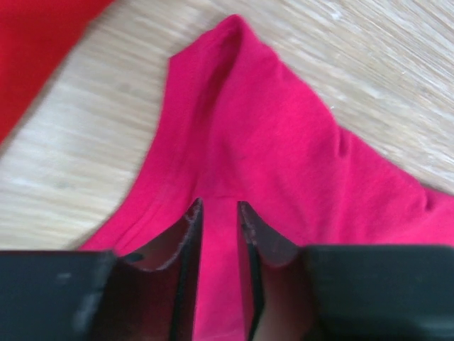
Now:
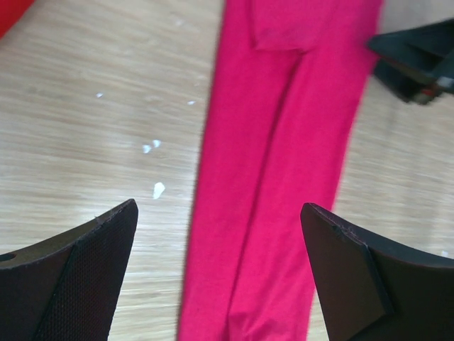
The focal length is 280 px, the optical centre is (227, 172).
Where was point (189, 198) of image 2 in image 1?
hidden
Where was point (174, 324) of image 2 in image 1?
out of view
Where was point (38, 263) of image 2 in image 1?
on the gripper
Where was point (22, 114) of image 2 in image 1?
[107, 116]
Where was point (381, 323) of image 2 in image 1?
on the gripper
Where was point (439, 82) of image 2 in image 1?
out of view
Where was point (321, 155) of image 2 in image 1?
out of view
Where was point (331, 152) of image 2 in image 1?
out of view
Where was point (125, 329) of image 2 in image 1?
out of view
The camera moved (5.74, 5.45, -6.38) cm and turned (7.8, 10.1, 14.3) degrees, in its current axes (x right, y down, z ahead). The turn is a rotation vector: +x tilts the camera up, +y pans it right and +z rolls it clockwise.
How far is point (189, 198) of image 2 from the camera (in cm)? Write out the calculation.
Match in image 1: hidden, so can't triangulate
Depth ≈ 28.3 cm
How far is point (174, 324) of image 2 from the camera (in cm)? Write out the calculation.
Match in image 1: out of view, so can't triangulate
Depth ≈ 29.8 cm
